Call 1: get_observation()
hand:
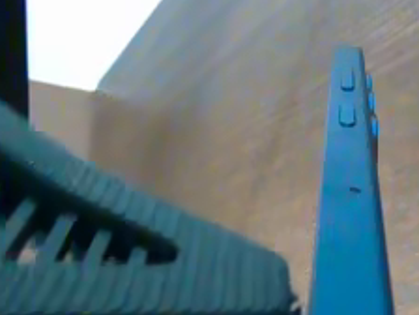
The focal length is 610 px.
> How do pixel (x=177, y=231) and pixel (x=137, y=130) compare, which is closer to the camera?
pixel (x=177, y=231)
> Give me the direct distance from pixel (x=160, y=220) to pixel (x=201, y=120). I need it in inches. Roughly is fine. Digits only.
20
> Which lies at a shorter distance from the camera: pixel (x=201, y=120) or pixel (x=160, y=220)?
pixel (x=160, y=220)
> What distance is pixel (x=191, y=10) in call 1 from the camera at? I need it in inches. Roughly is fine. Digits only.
26
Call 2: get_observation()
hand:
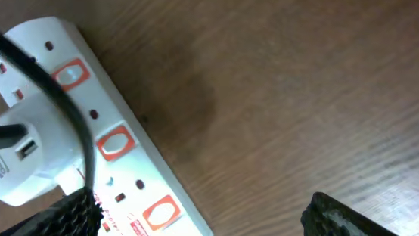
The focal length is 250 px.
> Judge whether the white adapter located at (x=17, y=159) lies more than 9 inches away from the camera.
Nope
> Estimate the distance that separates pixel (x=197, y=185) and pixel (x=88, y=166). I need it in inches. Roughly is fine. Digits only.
3
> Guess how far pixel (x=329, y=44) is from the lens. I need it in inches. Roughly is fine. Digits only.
6
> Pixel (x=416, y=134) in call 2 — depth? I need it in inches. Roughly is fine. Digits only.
6
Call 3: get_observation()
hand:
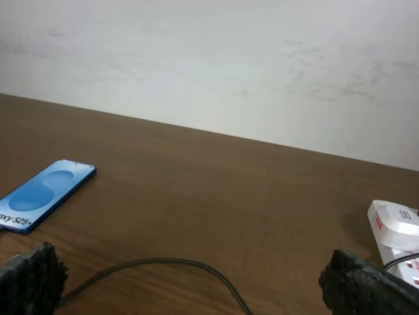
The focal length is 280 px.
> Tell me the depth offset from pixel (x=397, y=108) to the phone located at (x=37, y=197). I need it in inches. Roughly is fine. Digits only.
-6
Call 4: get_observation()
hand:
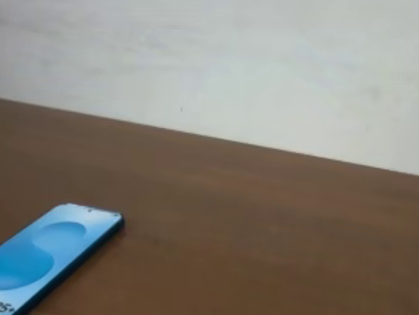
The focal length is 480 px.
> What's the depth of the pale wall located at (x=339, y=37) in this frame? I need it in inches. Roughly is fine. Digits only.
22
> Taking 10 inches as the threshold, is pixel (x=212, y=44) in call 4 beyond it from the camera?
Yep
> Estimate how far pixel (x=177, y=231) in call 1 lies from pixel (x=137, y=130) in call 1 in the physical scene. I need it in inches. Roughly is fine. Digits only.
28
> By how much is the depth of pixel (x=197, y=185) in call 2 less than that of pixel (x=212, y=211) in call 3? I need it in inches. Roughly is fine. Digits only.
9
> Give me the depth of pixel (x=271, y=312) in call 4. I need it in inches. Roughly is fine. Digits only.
14
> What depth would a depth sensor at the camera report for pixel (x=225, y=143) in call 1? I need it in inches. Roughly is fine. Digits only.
21
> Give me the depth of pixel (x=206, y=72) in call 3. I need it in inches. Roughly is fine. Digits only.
23
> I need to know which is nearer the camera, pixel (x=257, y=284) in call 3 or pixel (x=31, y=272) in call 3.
pixel (x=31, y=272) in call 3
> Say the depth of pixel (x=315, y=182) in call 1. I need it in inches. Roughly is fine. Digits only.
15
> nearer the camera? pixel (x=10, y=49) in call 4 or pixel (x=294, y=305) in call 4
pixel (x=294, y=305) in call 4
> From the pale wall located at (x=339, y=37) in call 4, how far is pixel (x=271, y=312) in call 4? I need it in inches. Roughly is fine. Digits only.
14
